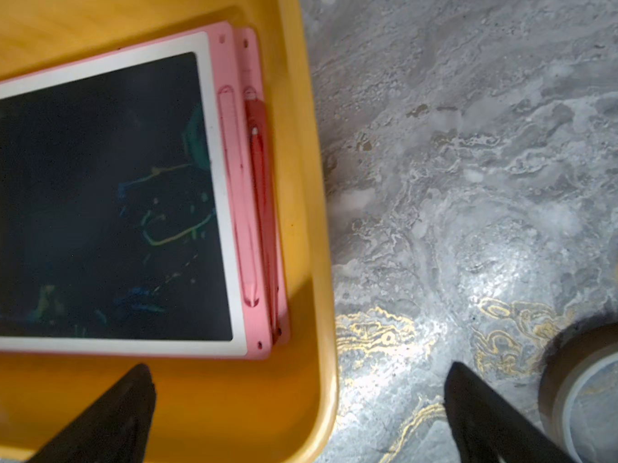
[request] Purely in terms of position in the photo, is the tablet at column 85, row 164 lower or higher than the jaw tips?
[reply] higher
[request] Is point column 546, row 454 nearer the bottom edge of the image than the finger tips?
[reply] yes
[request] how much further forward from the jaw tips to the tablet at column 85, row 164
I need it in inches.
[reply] 5
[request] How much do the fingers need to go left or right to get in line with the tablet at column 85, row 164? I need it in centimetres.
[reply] 14 left
